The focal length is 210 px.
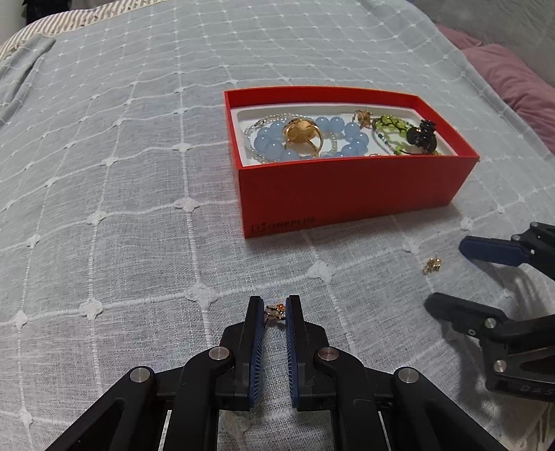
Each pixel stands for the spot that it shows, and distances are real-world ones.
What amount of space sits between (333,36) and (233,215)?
1.898ft

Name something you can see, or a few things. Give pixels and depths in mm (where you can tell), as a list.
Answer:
- pink pillow [520, 80]
- grey checked bedspread [104, 208]: 155 mm

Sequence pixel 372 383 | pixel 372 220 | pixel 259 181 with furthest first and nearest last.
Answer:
pixel 372 220 > pixel 259 181 > pixel 372 383

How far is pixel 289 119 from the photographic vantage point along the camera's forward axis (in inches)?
6.67

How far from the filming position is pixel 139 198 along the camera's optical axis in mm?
164

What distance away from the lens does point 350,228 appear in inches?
6.43

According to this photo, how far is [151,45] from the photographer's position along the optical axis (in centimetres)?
39.4

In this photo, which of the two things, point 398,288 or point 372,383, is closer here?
point 372,383

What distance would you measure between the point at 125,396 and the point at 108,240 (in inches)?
4.74

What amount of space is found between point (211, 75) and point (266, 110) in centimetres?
19.6

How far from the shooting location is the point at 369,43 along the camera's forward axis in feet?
1.51

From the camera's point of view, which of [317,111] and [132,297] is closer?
[132,297]

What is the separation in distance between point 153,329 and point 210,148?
0.15m

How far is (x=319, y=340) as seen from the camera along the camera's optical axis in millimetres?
86

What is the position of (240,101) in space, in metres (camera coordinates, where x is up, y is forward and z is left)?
(0.098, 0.167, 0.027)

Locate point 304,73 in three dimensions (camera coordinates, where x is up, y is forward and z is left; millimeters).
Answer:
(237, 314, -41)

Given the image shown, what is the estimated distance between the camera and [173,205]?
162 millimetres

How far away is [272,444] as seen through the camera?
8.6cm
